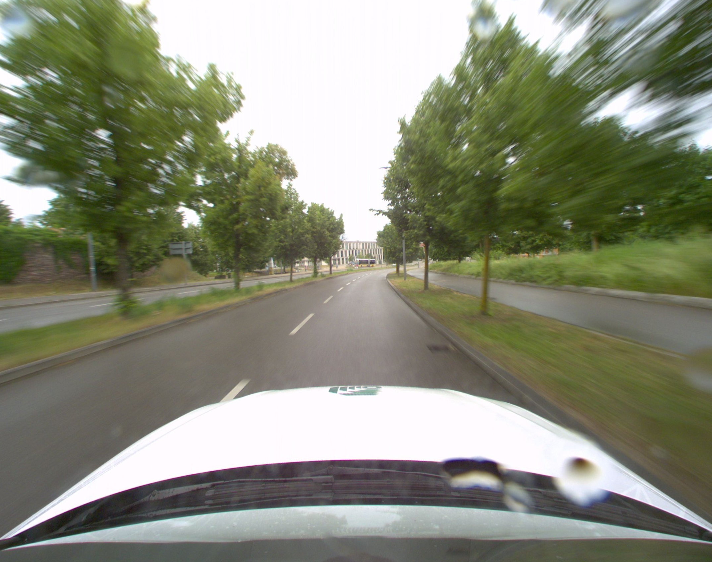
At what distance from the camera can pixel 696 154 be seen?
321 cm

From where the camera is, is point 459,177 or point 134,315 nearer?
point 459,177

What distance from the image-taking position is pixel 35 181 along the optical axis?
22.9 ft

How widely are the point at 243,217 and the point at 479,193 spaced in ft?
39.2

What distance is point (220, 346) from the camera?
612cm

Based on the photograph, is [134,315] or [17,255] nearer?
[134,315]

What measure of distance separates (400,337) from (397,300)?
22.4ft

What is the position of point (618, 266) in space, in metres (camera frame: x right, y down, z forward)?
(8.77, -0.48, 10.95)

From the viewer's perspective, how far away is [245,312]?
10442 millimetres

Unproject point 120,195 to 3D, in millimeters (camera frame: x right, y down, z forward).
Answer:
(-6183, -2222, 8224)

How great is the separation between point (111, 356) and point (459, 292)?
12.5m

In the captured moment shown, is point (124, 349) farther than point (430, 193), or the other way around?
point (430, 193)

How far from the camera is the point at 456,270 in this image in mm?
31397

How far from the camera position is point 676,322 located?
249 inches

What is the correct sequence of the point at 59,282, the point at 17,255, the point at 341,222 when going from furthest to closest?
1. the point at 341,222
2. the point at 59,282
3. the point at 17,255

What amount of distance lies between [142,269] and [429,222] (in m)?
23.6

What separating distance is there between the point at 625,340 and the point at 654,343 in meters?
0.36

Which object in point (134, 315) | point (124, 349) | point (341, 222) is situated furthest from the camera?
point (341, 222)

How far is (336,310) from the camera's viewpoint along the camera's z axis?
10.9m

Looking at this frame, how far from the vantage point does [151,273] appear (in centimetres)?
3088

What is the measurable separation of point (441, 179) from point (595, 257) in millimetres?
9254

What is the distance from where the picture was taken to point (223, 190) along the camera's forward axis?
1489 centimetres

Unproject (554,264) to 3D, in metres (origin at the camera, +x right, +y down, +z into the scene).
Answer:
(9.54, -0.82, 15.66)
